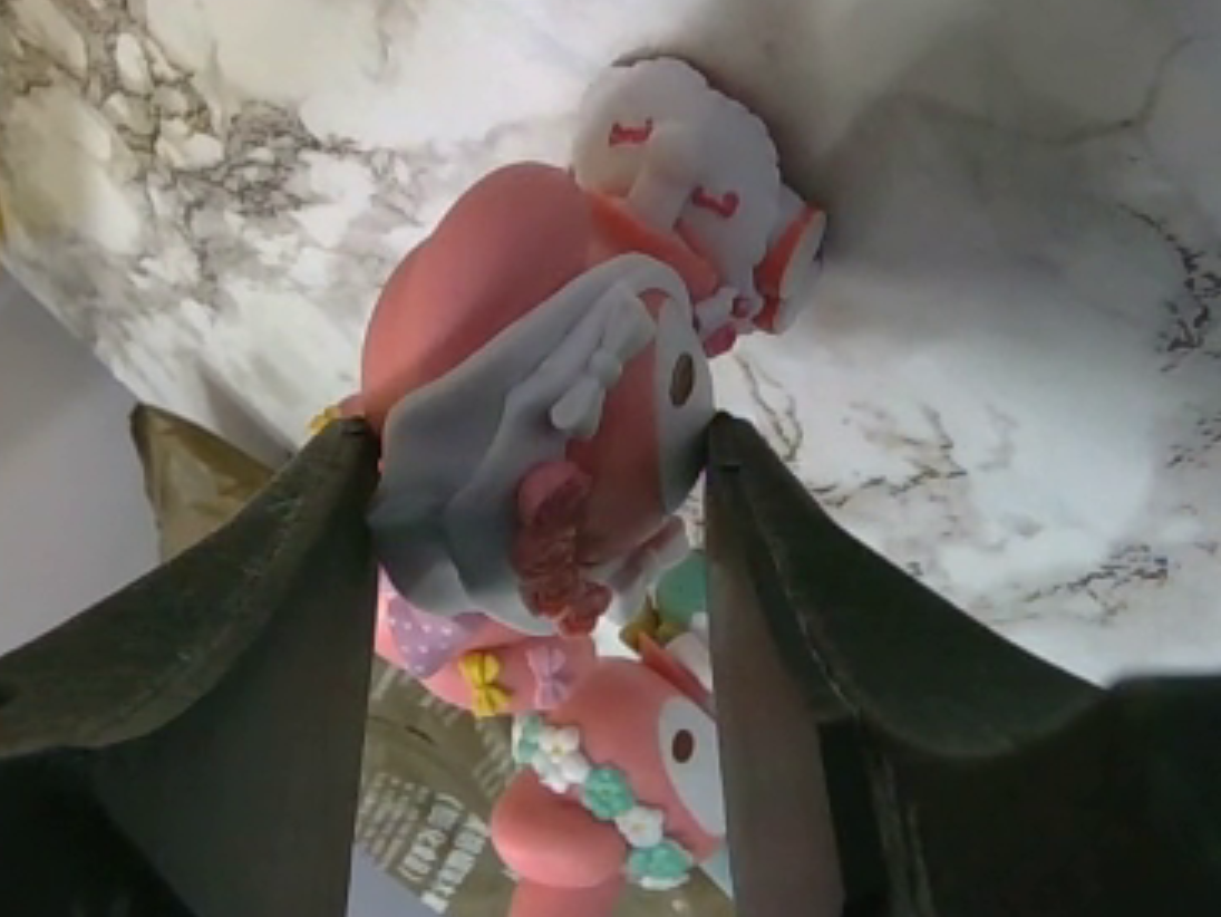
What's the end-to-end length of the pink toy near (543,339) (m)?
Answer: 0.065
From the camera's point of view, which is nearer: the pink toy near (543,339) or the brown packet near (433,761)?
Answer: pink toy
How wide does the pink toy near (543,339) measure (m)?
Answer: 0.036
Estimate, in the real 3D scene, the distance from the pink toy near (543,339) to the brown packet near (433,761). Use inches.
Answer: 15.4
